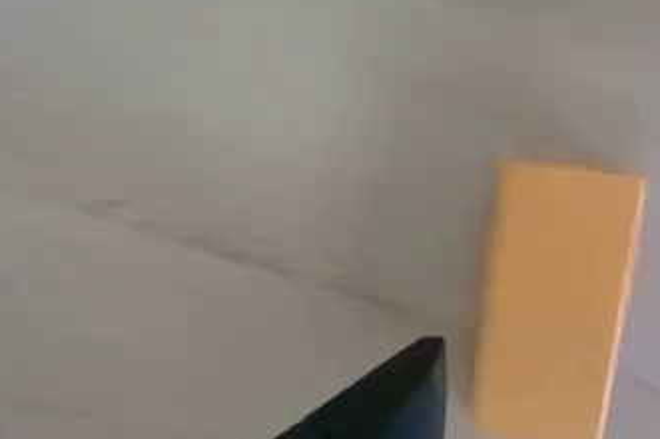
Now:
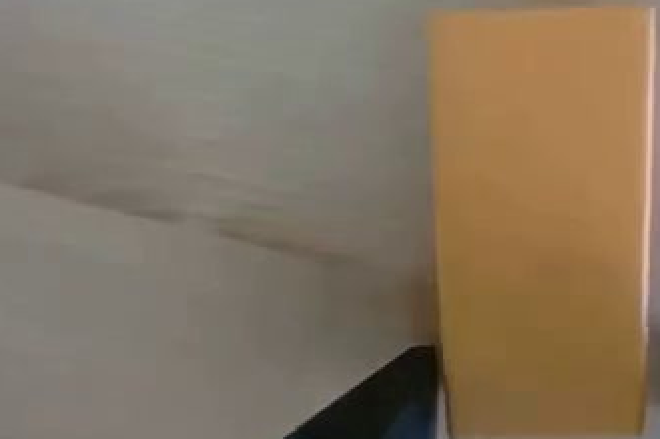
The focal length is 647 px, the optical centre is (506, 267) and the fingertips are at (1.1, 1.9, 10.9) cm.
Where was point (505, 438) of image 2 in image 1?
[514, 434]
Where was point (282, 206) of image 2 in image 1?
[371, 272]
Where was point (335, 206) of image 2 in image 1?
[409, 275]
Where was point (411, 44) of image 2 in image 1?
[478, 172]
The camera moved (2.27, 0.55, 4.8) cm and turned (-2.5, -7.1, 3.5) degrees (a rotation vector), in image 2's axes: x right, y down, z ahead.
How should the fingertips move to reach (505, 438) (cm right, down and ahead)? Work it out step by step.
Same point in image 1: (514, 434)
Lens distortion: small
Without the rotation = (514, 434) rotated by (2.5, 7.1, -3.5) degrees = (604, 402)
Shift in x = 604 - 505 = 99 px
Pixels from centre = 604 - 506 = 98 px
Depth = (focal length * move right - pixels from centre * move ahead) / shift = (647 * 2.27 - 98 * 4.8) / 99 = (1468.69 - 470.4) / 99 = 998.29 / 99 = 10.1 cm
Right of the camera = (x - centre x) * depth / focal length = (505 - 506) * 10.1 / 647 = 0.0 cm
Down from the camera = (y - centre y) * depth / focal length = (438 - 267) * 10.1 / 647 = 2.7 cm
From the fingertips = (right, down, depth) - fingertips = (0.0, 2.7, 10.1) - (1.1, 1.9, 10.9) = (-1.1, 0.8, -0.8) cm
Between the fingers? yes
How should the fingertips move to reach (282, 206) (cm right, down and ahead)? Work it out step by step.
Same point in image 1: (371, 272)
Lens distortion: small
Without the rotation = (371, 272) rotated by (2.5, 7.1, -3.5) degrees = (453, 250)
Shift in x = 453 - 282 = 171 px
Pixels from centre = 453 - 506 = -53 px
Depth = (focal length * move right - pixels from centre * move ahead) / shift = (647 * 2.27 - (-53) * 4.8) / 171 = (1468.69 - (-254.4)) / 171 = 1723.09 / 171 = 10.1 cm
Right of the camera = (x - centre x) * depth / focal length = (282 - 506) * 10.1 / 647 = -3.5 cm
Down from the camera = (y - centre y) * depth / focal length = (206 - 267) * 10.1 / 647 = -1.0 cm
From the fingertips = (right, down, depth) - fingertips = (-3.5, -1.0, 10.1) - (1.1, 1.9, 10.9) = (-4.6, -2.9, -0.8) cm
Between the fingers? no
